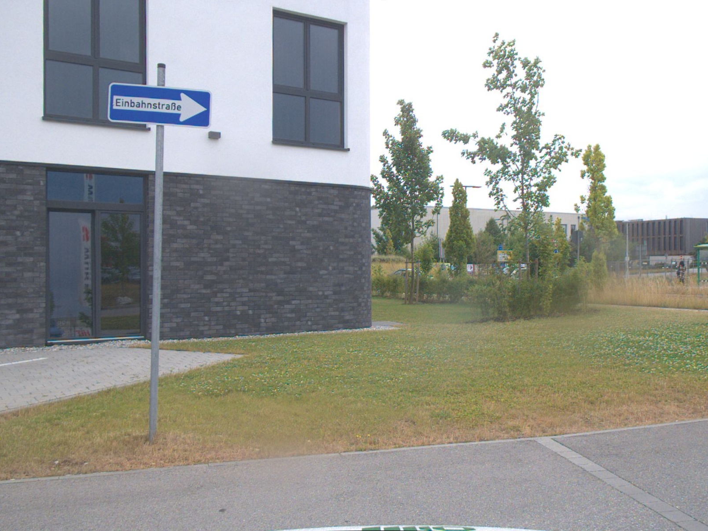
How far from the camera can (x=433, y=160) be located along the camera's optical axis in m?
25.0

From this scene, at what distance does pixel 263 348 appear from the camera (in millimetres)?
11674

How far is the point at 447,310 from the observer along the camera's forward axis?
20355 mm

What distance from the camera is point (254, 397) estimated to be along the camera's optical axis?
25.7ft

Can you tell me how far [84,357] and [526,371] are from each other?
6553mm

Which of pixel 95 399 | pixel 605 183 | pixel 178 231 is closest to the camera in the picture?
pixel 95 399

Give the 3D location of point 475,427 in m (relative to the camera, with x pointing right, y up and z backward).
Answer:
(1.09, -1.38, -6.36)

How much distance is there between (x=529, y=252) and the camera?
18266 mm

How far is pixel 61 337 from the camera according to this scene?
12.5m

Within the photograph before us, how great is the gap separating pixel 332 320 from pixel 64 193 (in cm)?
557

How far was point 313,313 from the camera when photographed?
14532mm

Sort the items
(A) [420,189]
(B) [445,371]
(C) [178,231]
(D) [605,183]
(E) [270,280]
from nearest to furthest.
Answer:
(B) [445,371]
(C) [178,231]
(E) [270,280]
(A) [420,189]
(D) [605,183]

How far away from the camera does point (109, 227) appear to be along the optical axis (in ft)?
42.6

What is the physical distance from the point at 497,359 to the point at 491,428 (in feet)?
12.0

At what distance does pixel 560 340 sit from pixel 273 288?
5.58m

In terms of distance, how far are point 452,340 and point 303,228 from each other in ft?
12.8

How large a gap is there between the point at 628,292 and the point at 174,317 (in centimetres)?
1866

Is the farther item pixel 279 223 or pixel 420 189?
pixel 420 189

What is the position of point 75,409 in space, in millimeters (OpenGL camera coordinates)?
(-2789, -1374, -7290)

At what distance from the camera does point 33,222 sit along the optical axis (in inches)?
468

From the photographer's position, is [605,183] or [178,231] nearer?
[178,231]

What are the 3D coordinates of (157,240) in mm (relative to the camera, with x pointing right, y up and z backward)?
(-3513, 427, -12917)

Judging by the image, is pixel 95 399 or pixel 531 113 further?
pixel 531 113
